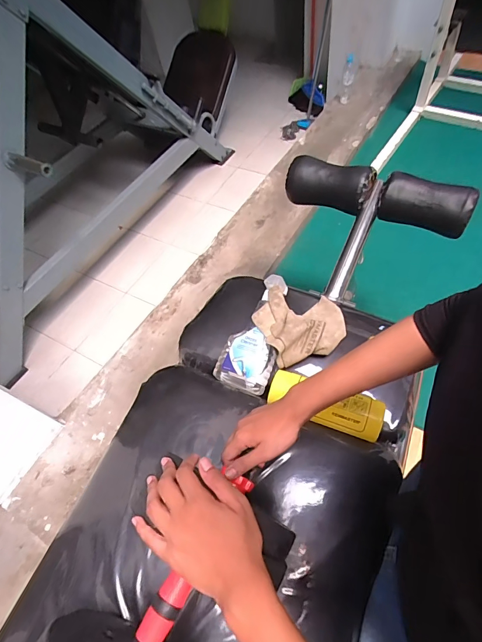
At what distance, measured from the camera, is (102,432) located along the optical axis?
4.026 ft

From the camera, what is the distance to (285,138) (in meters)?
2.520

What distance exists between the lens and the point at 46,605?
500mm

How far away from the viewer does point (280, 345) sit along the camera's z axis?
1.966ft

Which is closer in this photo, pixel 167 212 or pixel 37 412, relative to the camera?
pixel 37 412

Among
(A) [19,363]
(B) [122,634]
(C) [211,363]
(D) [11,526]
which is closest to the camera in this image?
(B) [122,634]

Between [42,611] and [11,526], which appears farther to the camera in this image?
[11,526]

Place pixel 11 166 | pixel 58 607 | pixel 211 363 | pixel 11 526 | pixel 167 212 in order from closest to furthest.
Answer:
pixel 58 607 → pixel 211 363 → pixel 11 526 → pixel 11 166 → pixel 167 212

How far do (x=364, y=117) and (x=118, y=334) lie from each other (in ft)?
5.869

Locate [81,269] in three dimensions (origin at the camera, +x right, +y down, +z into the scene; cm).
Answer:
(-86.2, -27.7, 203.0)

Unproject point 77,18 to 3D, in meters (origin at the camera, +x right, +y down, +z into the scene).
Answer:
(-0.571, -1.057, 1.347)

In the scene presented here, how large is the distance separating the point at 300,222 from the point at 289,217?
0.062m

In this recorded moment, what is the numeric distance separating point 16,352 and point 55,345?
169 mm

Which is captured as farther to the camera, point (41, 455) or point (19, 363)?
point (19, 363)

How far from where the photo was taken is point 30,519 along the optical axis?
43.04 inches

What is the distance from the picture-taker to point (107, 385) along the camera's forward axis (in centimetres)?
131.4

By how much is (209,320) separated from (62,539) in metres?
0.435

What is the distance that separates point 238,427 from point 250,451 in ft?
0.111

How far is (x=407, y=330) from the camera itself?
0.384 meters

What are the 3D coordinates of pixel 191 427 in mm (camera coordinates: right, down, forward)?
(-80, 173, 588)

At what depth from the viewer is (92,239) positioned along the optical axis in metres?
2.058

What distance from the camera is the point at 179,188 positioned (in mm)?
2292

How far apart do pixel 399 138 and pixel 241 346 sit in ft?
5.574
